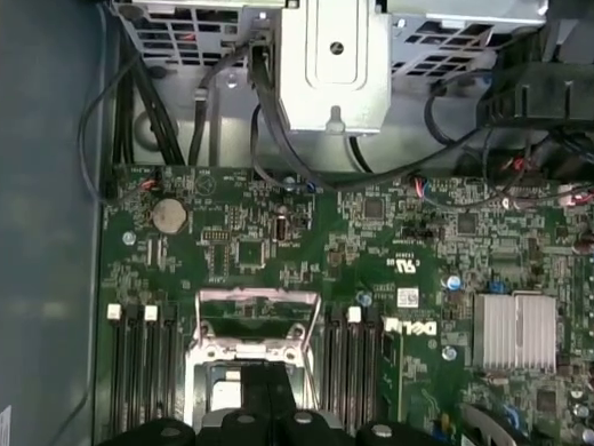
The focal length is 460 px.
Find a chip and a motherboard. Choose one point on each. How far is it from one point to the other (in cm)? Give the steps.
Chip: pixel (467, 220), depth ≈ 27.5 cm
Motherboard: pixel (419, 309), depth ≈ 27.3 cm
Difference in the image plane ≈ 6.2 cm
Depth difference = 27.5 − 27.3 = 0.2 cm
Straight-line distance = √(difference in the image plane² + depth difference²) = √(6.2² + 0.2²) = 6.2 cm
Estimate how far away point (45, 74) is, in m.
0.182
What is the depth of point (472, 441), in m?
0.234
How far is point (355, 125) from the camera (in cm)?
19.3
